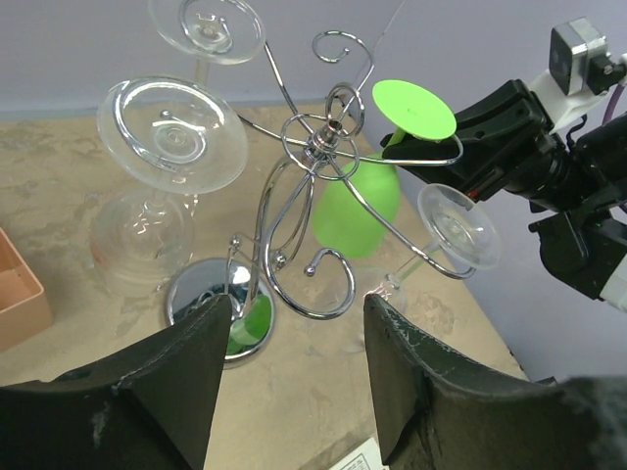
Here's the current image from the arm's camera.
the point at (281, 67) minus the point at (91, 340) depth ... 31.1 cm
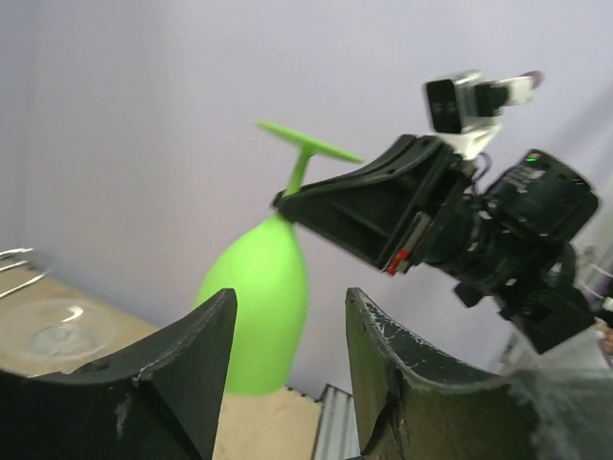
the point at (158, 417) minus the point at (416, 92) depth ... -52.6 cm
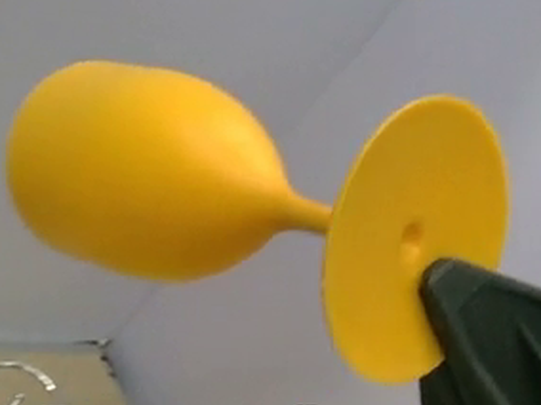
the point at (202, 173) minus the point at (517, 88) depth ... -57.0 cm
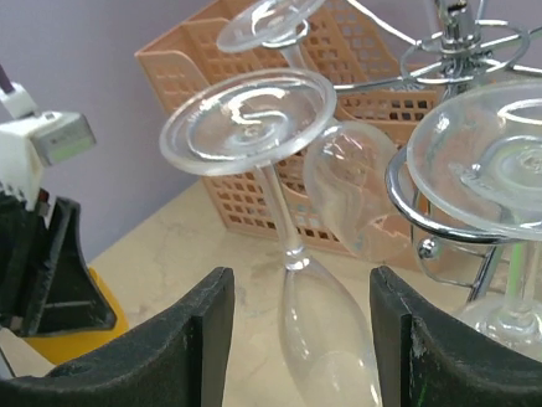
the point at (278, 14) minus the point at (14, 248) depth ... -6.7 cm
